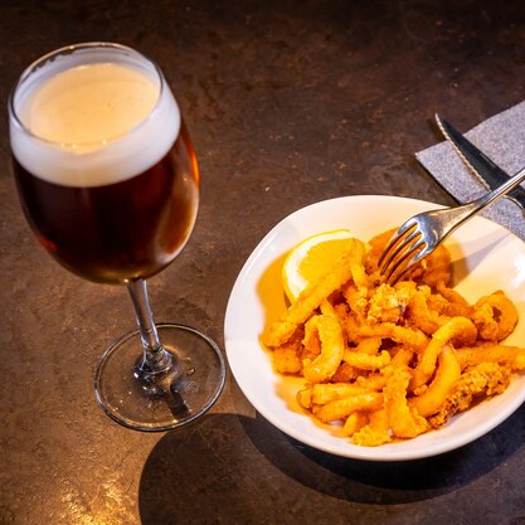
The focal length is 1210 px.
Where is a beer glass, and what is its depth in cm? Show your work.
Pixel: (115, 213)
Edges: (73, 47), (171, 424)
Size in pixels = √((171 - 73)² + (424 - 47)²) = 390 px
Physical size ≈ 18.4 cm
Depth = focal length · physical size / size in pixels = 1210 · 18.4 / 390 = 57.1 cm
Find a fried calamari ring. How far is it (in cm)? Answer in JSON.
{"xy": [495, 356], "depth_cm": 64.2}
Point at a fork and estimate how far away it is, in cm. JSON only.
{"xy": [453, 218], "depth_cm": 69.7}
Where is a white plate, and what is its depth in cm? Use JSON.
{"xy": [471, 278], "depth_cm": 70.8}
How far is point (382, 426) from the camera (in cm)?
61.6
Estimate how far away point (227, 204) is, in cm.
76.8
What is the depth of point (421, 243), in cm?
67.9
